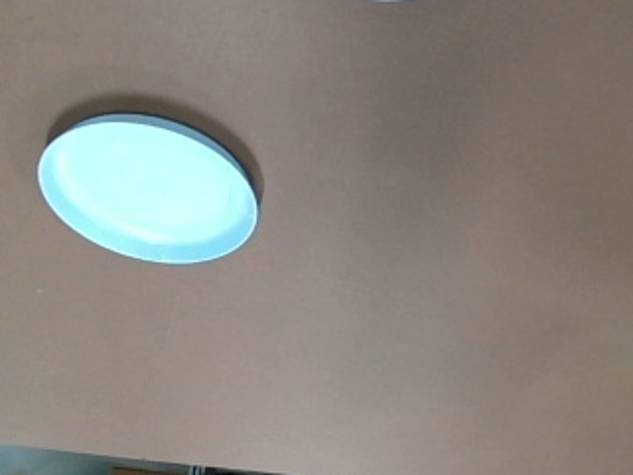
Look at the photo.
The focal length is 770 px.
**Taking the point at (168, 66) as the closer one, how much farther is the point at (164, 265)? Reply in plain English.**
Compared with the point at (168, 66), the point at (164, 265) is farther from the lens by 8.4 inches.

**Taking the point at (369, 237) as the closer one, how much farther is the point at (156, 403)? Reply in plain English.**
Compared with the point at (369, 237), the point at (156, 403) is farther from the lens by 13.5 inches.

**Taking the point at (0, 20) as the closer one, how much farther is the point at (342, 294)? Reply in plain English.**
Compared with the point at (0, 20), the point at (342, 294) is farther from the lens by 9.9 inches.

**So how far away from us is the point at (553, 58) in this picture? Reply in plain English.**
In this image, the depth of the point at (553, 58) is roughly 21.6 inches.

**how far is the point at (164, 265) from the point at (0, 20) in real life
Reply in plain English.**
The distance of the point at (0, 20) from the point at (164, 265) is about 11.9 inches.

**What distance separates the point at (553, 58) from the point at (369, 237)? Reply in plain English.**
As the crow flies, the point at (553, 58) to the point at (369, 237) is 10.2 inches.

